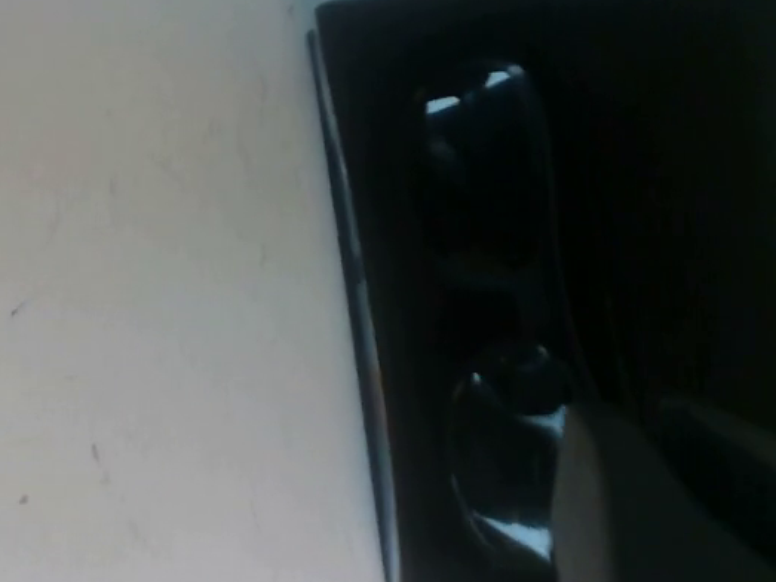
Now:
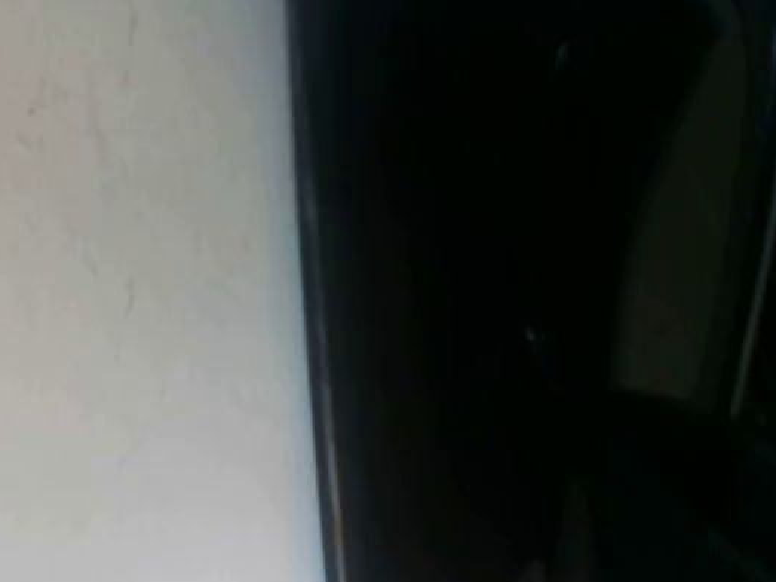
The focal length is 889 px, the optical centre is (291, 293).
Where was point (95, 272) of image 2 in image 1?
[249, 238]
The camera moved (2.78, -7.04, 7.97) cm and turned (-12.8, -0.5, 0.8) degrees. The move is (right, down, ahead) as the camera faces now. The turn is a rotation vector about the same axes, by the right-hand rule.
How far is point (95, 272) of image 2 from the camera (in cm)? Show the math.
In image 1: (249, 238)
Lens distortion: small
Without the rotation = (249, 238) rotated by (12.8, 0.5, -0.8) degrees = (253, 33)
Disparity in y = 33 - 272 = -239 px
Pixels from centre = 33 - 293 = -260 px
Depth = (focal length · move down - pixels from centre · move ahead) / disparity = (889 · (-7.04) - (-260) · 7.97) / (-239) = (-6258.56 - (-2072.2)) / (-239) = -4186.36 / (-239) = 17.5 cm
